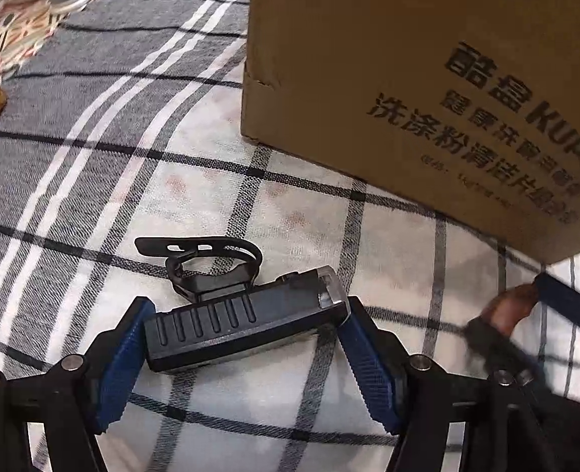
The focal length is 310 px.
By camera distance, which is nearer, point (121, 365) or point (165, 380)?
point (121, 365)

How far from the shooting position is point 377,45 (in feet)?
0.273

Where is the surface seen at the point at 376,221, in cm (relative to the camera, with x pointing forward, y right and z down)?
(15.2, 4.4, -0.7)

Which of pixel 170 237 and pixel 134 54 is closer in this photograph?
pixel 170 237

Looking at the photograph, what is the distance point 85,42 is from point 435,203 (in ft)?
0.884

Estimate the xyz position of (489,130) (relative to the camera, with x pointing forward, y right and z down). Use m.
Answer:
(0.096, 0.078, -0.038)

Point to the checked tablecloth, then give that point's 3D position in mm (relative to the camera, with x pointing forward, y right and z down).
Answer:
[199, 162], at (145, -44, -36)

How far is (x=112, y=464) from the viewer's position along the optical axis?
3.47 inches

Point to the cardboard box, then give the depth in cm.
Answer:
[425, 45], 7.6 cm

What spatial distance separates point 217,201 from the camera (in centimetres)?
14.0

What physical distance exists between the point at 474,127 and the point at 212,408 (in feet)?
0.487

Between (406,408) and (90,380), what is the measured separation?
0.272 feet

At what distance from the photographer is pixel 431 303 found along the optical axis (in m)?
0.142

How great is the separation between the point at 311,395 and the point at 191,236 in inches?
3.40

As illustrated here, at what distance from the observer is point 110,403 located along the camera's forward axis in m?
0.064

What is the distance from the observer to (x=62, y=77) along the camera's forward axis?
152 mm

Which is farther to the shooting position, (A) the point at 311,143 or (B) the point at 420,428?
(A) the point at 311,143

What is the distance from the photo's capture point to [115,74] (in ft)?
0.520

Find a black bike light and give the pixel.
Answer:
(245,324)

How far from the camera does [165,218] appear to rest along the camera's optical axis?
132 mm
